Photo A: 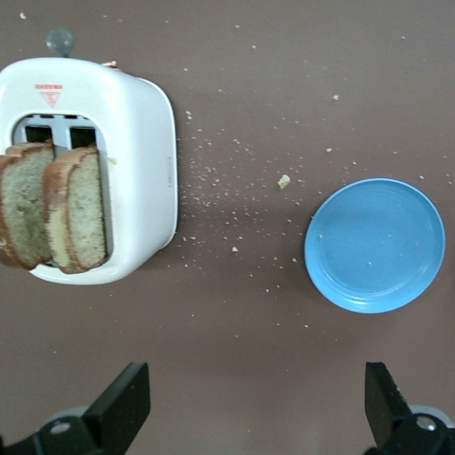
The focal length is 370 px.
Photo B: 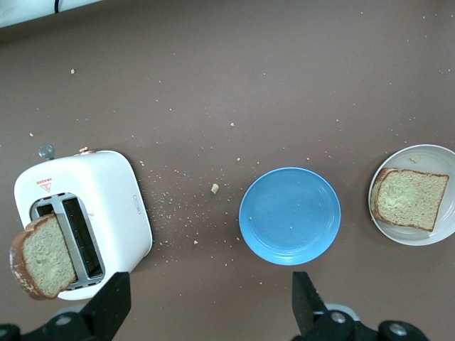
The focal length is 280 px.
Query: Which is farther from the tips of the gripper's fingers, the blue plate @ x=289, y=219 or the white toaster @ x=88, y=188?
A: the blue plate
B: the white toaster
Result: A
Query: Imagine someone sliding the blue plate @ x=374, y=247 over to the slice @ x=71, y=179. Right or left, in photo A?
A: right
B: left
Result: B
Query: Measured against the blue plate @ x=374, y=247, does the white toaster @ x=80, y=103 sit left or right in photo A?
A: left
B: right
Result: A
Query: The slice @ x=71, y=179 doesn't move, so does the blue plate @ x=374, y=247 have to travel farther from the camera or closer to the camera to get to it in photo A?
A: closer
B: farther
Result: A
